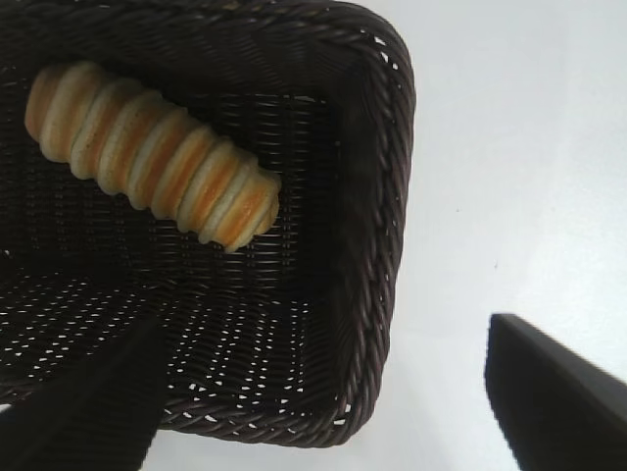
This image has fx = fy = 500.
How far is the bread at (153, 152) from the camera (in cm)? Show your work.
Actual span ≈ 5.4 cm
Opposite edges: (129, 198), (177, 107)
Span in the image = √((177 − 129)² + (198 − 107)²) = 103 px
Distance from the camera = focal length × actual span / span in the image = 500 × 5.4 / 103 = 26.2 cm
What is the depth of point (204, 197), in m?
0.256
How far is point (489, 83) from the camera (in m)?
0.295
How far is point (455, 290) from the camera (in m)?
0.307
